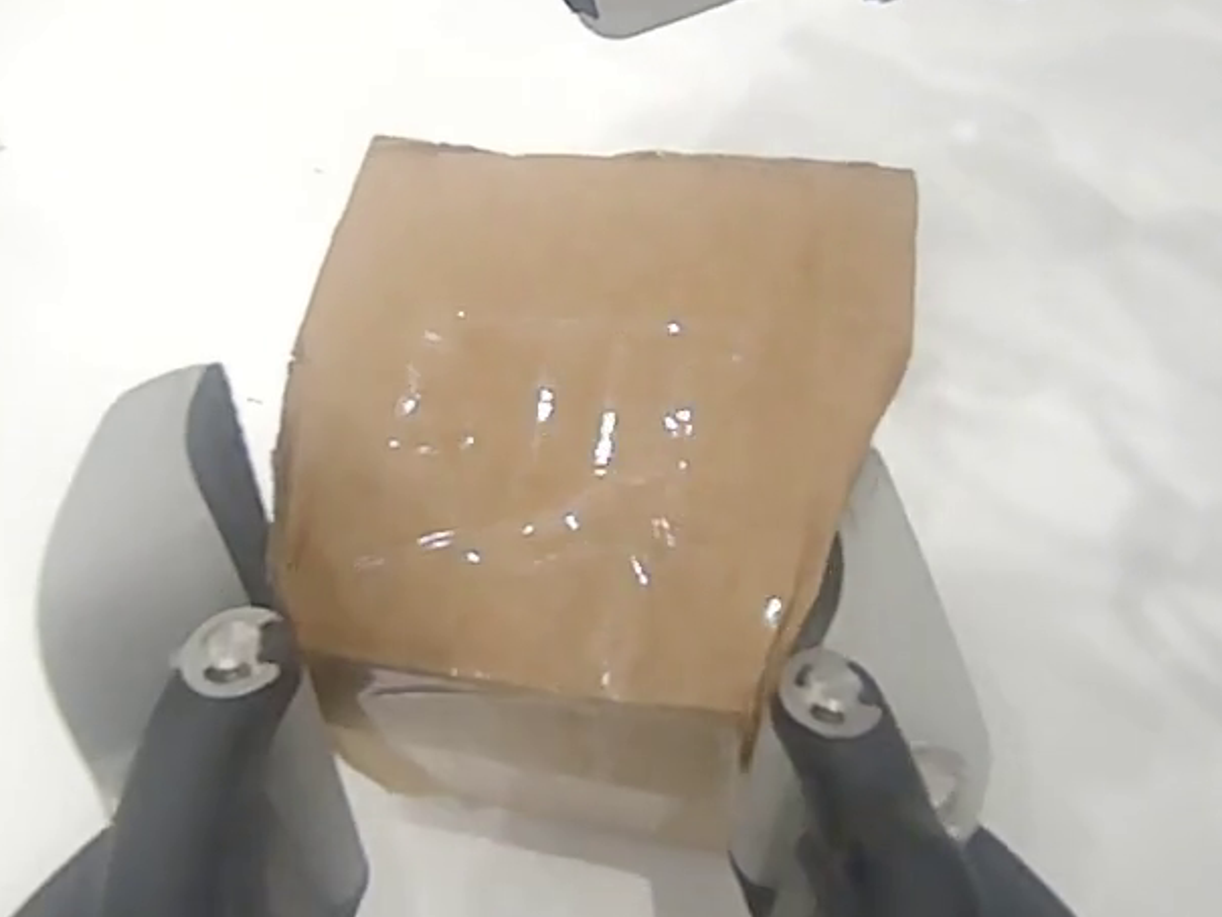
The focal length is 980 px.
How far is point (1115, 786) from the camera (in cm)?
16.8
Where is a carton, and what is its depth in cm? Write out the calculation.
Pixel: (607, 371)
Edge pixels: (281, 416), (839, 517)
Size in the image = √((839 − 281)² + (517 − 416)²) = 567 px
Real size ≈ 6.8 cm
Distance = focal length × real size / size in the image = 980 × 6.8 / 567 = 11.8 cm
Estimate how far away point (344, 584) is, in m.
0.110
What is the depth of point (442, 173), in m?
0.137
